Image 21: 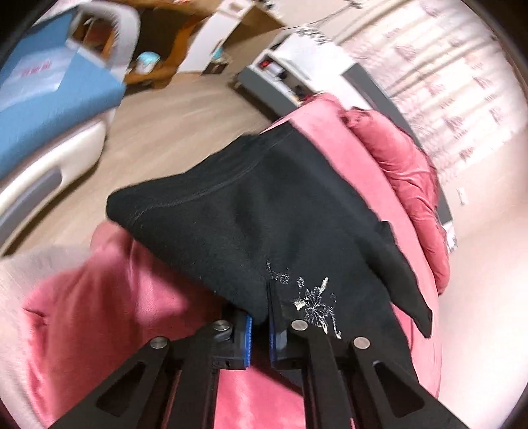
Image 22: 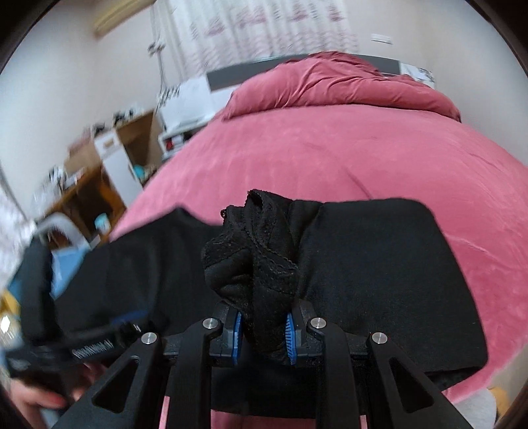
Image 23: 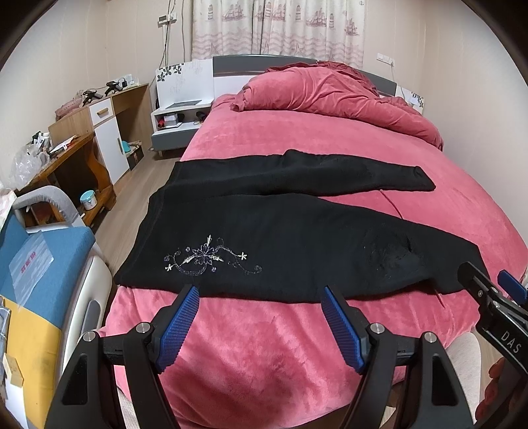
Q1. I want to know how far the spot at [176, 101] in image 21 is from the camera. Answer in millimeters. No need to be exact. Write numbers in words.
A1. eight hundred sixty-five millimetres

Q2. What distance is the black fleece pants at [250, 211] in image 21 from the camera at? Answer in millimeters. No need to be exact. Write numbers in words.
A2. one hundred sixty-eight millimetres

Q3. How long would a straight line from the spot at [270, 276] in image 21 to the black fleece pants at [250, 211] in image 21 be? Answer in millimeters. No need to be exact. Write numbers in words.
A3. fifty-six millimetres

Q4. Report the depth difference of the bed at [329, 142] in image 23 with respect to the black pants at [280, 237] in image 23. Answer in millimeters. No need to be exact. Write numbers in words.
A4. three hundred seventy-one millimetres

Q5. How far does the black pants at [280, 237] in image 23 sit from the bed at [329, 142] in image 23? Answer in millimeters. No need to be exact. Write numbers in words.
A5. five hundred fifty-one millimetres

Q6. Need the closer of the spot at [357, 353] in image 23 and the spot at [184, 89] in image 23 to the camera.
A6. the spot at [357, 353] in image 23

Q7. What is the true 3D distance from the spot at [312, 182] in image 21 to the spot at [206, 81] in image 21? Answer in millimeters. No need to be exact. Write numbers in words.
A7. one thousand four hundred eight millimetres

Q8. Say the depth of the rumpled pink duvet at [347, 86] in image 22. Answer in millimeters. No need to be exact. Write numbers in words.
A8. eight hundred thirty-one millimetres

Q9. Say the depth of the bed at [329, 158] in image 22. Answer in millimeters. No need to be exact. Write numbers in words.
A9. three hundred ninety-two millimetres

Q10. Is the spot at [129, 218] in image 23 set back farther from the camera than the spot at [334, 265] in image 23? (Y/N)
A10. Y

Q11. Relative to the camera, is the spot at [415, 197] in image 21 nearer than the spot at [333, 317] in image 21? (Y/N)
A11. N

